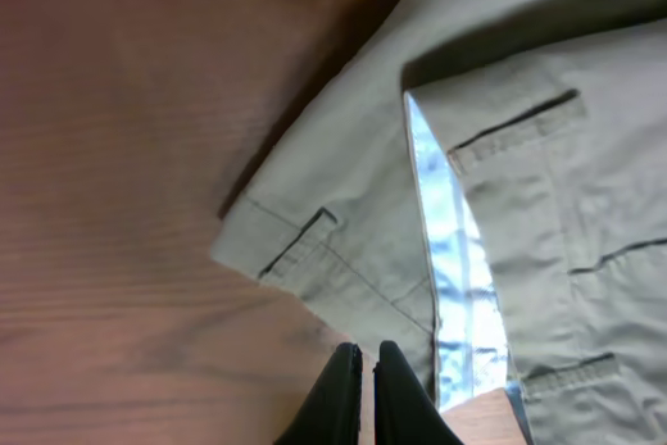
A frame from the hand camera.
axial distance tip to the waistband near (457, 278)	101 millimeters
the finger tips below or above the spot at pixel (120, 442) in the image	above
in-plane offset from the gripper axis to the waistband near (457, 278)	49 millimeters to the right; 47 millimeters down
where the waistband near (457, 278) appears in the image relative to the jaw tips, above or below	above
